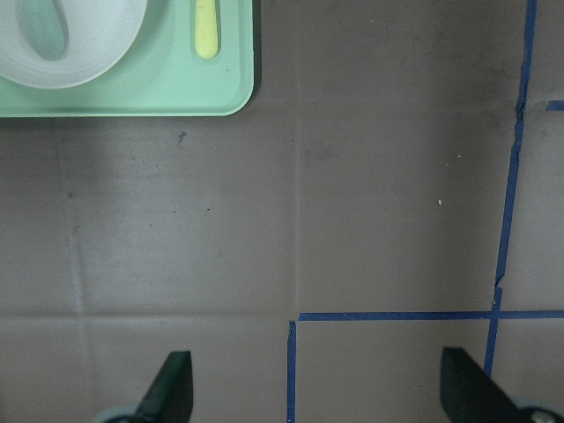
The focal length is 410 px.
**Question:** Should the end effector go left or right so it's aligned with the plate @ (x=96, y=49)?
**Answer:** left

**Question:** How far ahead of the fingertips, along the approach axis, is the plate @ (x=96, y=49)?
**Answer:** 261 mm

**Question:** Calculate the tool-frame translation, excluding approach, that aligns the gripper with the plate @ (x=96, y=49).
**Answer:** 199 mm left; 192 mm up

